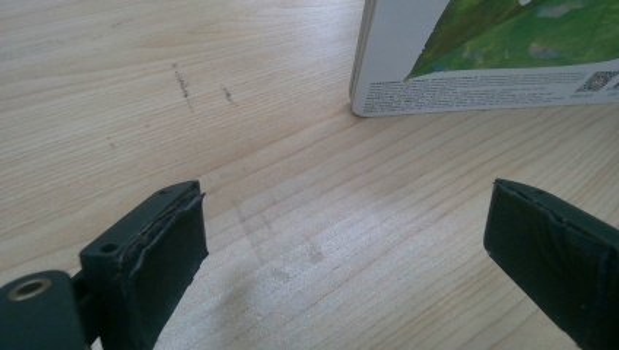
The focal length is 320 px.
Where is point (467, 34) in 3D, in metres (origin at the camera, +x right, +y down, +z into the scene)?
(0.068, -0.060, 0.133)

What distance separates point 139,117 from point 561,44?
0.208 meters

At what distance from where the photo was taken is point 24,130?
158mm

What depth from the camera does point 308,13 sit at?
21.6cm

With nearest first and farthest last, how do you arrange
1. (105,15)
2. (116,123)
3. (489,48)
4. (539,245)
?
(539,245) < (489,48) < (116,123) < (105,15)

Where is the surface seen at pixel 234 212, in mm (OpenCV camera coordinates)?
(-33, 17, 140)

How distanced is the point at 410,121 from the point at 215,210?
0.365ft

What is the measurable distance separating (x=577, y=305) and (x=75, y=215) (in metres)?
0.170

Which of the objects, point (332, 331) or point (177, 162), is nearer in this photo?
point (332, 331)

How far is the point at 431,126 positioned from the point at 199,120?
4.87 inches

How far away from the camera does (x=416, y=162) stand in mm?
158

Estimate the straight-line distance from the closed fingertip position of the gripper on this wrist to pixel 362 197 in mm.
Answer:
38

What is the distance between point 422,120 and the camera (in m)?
0.172

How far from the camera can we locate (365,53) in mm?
136

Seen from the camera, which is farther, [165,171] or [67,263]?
[165,171]

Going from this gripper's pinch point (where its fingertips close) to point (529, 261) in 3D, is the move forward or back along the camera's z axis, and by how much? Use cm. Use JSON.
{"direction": "back", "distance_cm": 4.4}

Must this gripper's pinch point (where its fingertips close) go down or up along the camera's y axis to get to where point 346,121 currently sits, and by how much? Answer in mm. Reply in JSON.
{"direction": "up", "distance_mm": 35}

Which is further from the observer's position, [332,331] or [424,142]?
[424,142]

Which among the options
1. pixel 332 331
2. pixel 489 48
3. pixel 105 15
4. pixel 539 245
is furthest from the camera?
pixel 105 15

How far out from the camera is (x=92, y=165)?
0.149 meters

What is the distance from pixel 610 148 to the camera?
0.167 m

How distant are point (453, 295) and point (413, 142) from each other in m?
0.076

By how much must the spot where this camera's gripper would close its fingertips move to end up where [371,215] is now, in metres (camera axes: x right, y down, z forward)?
(0.018, 0.012, 0.030)

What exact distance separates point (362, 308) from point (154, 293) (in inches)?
3.23

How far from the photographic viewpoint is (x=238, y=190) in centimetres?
14.6

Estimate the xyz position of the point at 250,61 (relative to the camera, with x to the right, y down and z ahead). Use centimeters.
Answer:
(-3.5, -6.8, 19.0)

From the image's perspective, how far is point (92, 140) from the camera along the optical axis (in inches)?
6.16
